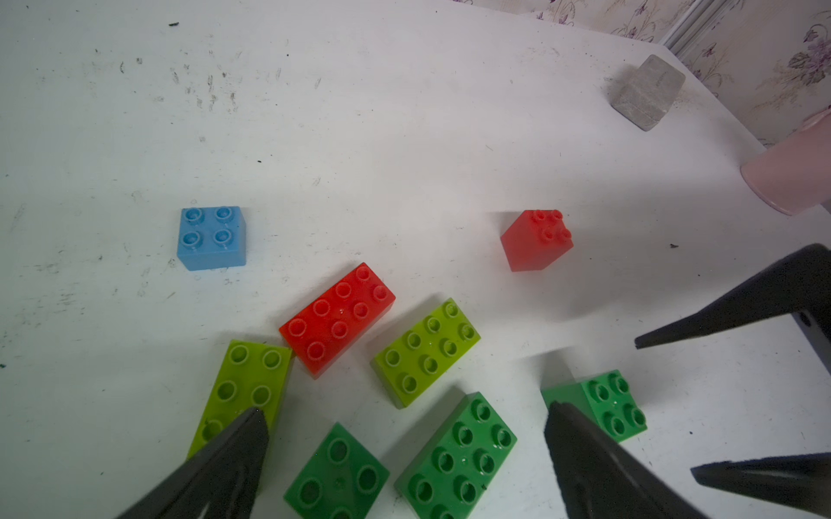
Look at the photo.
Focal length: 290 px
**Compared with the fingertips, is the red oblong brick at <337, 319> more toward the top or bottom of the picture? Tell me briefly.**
The red oblong brick at <337, 319> is nearer the top of the picture than the fingertips.

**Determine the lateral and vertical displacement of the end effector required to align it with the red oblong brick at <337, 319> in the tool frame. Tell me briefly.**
The gripper should go 0.04 m left and 0.02 m down.

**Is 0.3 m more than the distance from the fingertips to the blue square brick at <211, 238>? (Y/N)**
Y

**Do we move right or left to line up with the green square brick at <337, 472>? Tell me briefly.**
Looks like left.

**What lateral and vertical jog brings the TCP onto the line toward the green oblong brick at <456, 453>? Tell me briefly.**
The move is 0.02 m right and 0.07 m down.

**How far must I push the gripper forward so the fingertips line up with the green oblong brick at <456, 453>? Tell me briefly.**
That'd be 0.03 m.

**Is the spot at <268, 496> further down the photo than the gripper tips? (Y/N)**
Y.

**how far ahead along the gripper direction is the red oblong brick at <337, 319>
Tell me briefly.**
Still 0.07 m.

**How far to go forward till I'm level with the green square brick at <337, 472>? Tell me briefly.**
It's 0.01 m.

